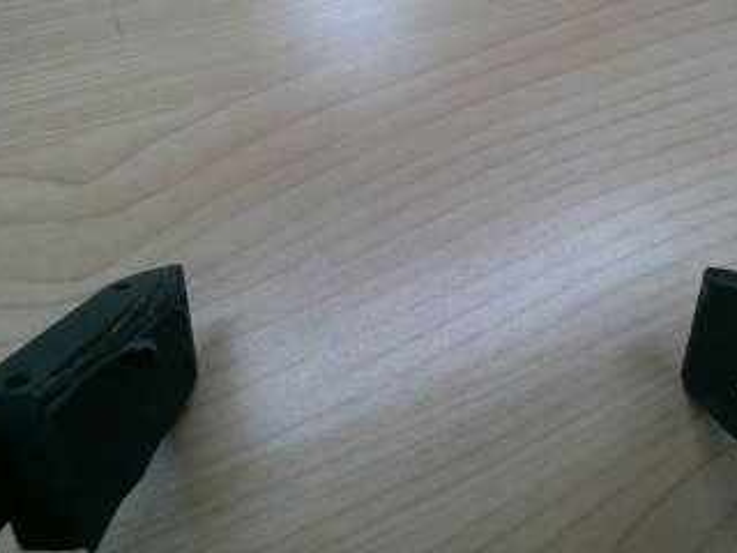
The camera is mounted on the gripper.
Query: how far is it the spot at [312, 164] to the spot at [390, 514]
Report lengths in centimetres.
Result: 7.6
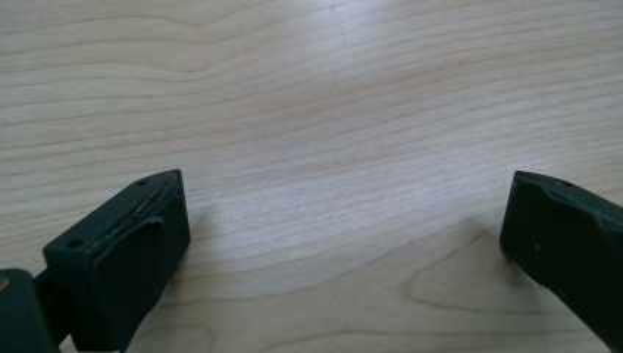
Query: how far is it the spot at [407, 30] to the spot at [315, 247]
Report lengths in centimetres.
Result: 9.8
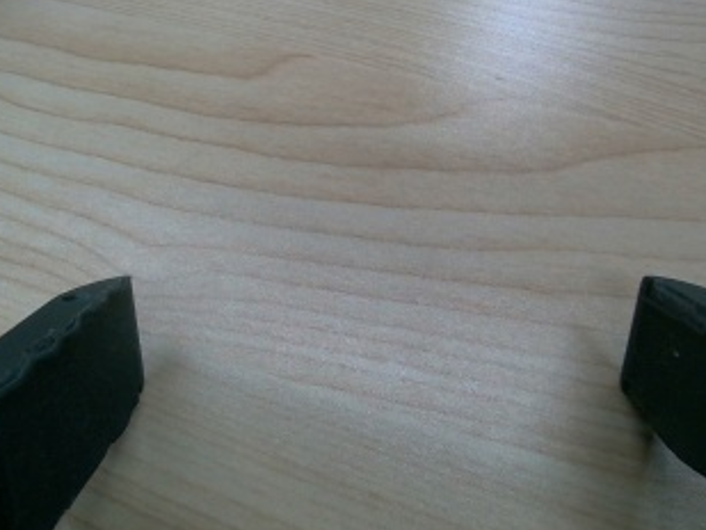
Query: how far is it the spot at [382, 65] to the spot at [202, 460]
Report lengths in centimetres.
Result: 10.7
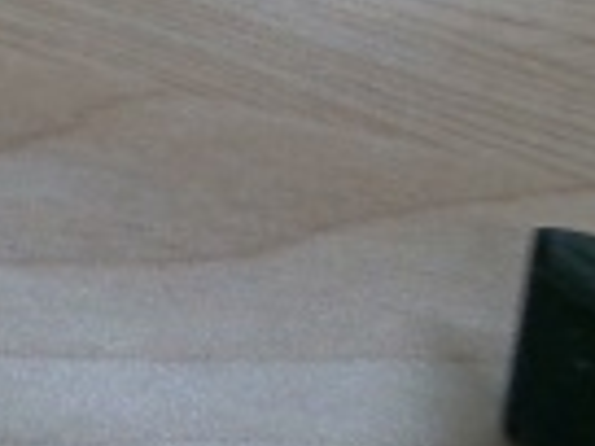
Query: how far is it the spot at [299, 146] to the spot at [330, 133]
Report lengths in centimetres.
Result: 0.5
